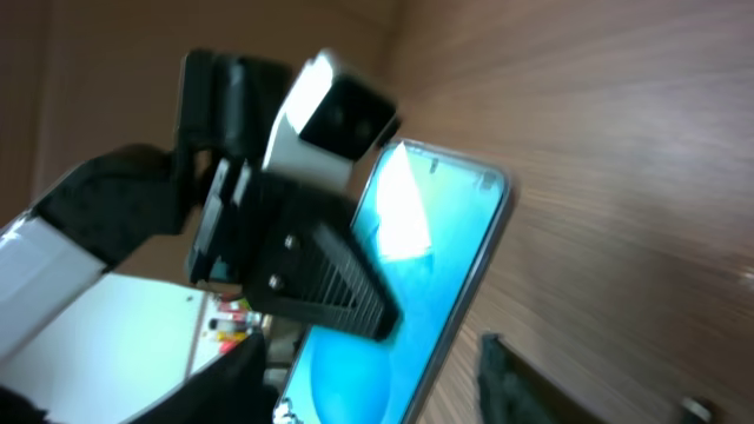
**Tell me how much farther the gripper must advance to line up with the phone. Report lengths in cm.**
7 cm

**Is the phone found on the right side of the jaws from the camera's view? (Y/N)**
Y

